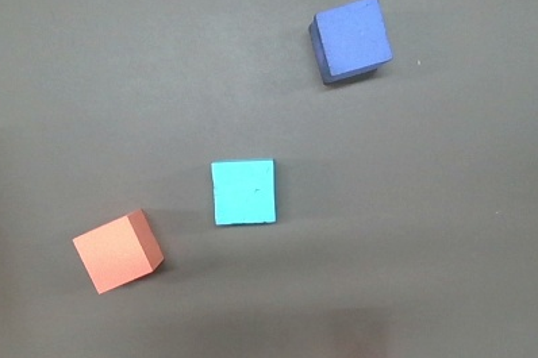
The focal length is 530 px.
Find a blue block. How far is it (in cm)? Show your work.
Location: (348, 33)
Edge pixels: (315, 50), (385, 30)
Size in the image = sqrt((385 - 315)^2 + (50 - 30)^2) = 73 px
True size: about 6.6 cm
Distance = focal length * true size / size in the image = 530 * 6.6 / 73 = 47.9 cm
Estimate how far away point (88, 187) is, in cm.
55.7
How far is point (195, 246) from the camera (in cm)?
56.4
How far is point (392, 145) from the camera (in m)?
0.547
